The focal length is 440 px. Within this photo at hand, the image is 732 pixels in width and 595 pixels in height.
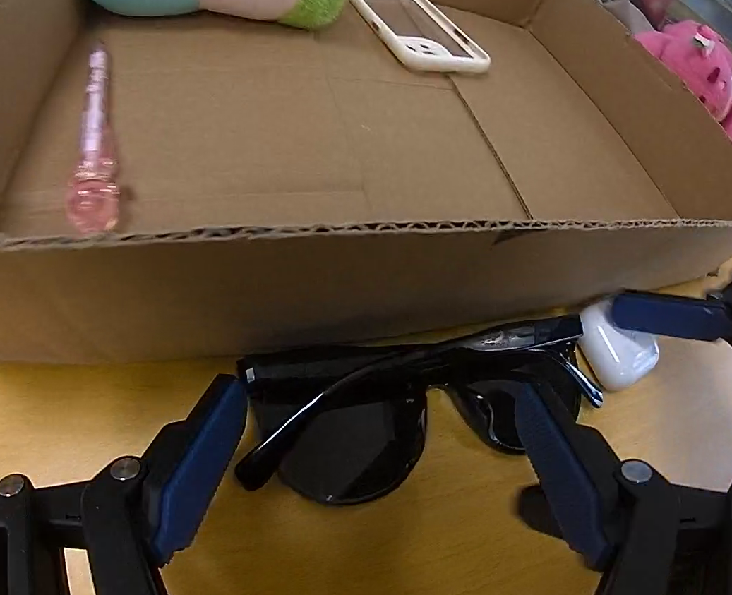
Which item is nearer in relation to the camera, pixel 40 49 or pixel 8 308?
pixel 8 308

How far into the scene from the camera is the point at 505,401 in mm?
154

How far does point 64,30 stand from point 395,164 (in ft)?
0.719

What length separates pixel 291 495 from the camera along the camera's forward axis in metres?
0.126

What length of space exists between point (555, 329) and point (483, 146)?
125 millimetres

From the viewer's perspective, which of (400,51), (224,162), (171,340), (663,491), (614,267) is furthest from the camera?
(400,51)

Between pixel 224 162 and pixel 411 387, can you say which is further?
pixel 224 162

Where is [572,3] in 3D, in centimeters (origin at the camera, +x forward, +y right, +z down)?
(32.2, 20.5, -28.9)

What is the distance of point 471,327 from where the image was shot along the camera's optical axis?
0.168 meters

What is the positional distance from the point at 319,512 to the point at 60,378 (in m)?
0.098

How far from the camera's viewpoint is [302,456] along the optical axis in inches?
5.08

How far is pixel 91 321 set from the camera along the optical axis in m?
0.087

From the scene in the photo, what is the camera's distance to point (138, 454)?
11.8cm

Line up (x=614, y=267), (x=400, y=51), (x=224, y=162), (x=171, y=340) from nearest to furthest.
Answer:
(x=171, y=340)
(x=614, y=267)
(x=224, y=162)
(x=400, y=51)

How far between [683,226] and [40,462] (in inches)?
8.97

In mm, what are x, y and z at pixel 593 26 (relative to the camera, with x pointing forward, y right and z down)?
(308, 214, -251)

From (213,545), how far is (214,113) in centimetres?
18.8

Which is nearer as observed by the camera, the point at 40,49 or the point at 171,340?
the point at 171,340

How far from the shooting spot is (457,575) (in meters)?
0.123

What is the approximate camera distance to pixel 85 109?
0.173 meters

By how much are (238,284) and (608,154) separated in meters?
0.309

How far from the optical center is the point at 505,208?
212 millimetres

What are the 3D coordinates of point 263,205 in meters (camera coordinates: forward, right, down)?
(0.172, -0.042, -0.038)
